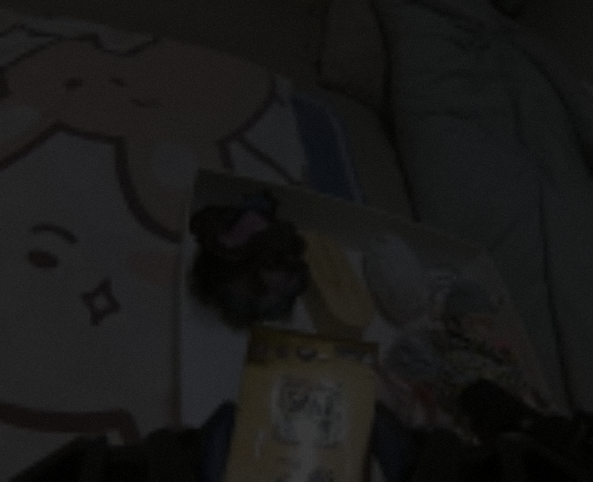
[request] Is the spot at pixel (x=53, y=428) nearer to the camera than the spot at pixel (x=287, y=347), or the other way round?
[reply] The spot at pixel (x=287, y=347).
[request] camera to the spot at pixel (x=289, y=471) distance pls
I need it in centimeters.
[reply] Roughly 11.0 cm.
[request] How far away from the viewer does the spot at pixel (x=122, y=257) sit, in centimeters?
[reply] Roughly 25.9 cm.
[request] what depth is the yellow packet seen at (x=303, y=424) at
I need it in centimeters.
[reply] Roughly 12.1 cm.
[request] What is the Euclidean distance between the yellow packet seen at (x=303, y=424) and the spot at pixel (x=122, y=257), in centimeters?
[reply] Roughly 19.3 cm.
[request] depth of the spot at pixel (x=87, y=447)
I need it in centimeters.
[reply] Roughly 7.9 cm.
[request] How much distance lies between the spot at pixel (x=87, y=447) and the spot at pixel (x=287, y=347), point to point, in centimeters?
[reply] Roughly 8.1 cm.
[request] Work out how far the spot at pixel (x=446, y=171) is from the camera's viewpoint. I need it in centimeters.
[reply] Roughly 48.6 cm.
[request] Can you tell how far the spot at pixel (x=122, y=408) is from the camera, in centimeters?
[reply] Roughly 19.1 cm.
